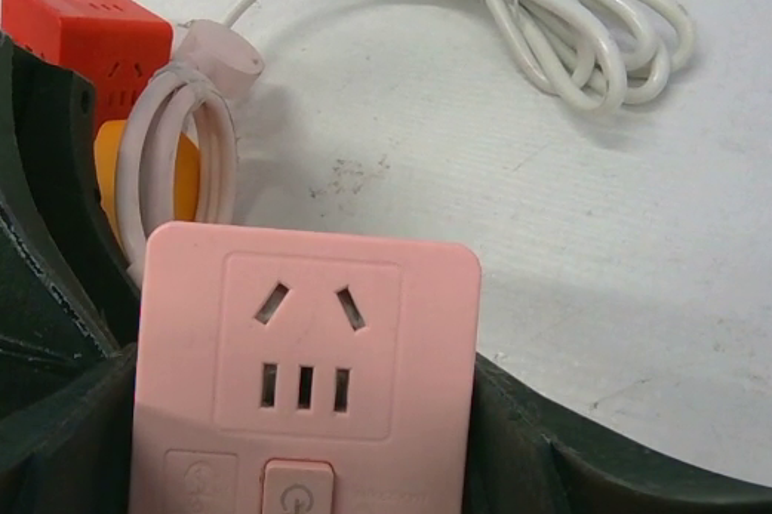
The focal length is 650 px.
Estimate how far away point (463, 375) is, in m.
0.108
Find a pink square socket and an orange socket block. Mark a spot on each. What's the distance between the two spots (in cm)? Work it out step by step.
Pink square socket: at (303, 375), depth: about 10.7 cm
Orange socket block: at (80, 25), depth: about 28.2 cm
Offset in the image plane: about 16.2 cm
Depth offset = 28.2 - 10.7 = 17.5 cm
Distance = sqrt(offset in the image plane^2 + depth offset^2) = sqrt(16.2^2 + 17.5^2) = 23.8 cm
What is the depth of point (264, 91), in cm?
32.7
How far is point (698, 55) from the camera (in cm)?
25.4
